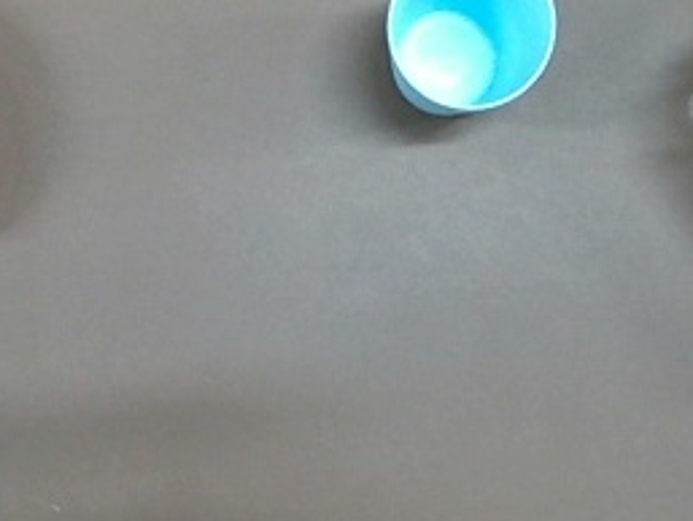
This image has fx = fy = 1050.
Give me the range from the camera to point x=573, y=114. 56.7 cm
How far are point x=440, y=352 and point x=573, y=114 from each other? 14.4 cm
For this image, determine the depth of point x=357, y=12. 56.2 cm
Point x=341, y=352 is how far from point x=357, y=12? 18.0 cm
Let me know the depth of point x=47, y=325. 55.0 cm
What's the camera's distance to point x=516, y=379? 56.3 cm
